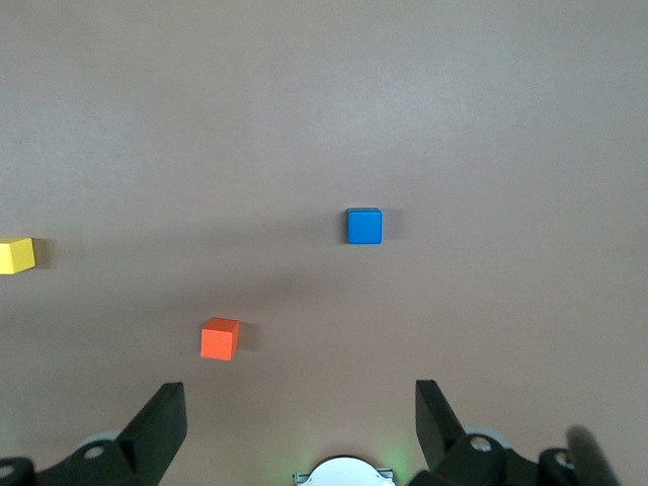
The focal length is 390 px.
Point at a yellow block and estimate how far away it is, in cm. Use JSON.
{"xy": [16, 250], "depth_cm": 61.4}
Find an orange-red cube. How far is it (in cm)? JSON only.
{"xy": [219, 341], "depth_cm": 62.7}
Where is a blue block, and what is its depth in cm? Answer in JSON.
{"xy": [366, 220], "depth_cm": 58.3}
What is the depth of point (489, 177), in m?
0.611
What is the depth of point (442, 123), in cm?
59.6
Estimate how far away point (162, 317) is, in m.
0.674
